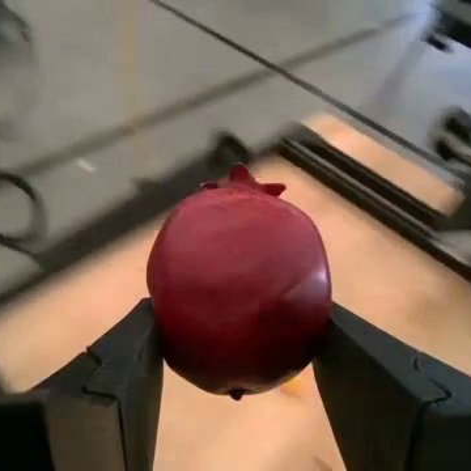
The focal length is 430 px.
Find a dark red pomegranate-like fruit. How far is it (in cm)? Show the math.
Location: (238, 274)
Edges: (153, 301), (326, 261)
Apparent span = sqrt((326 - 153)^2 + (301 - 261)^2) = 178 px
True span ≈ 3.8 cm
Distance = focal length * true span / apparent span = 430 * 3.8 / 178 = 9.2 cm
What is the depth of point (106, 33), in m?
2.814
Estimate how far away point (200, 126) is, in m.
2.219
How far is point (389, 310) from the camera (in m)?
0.528
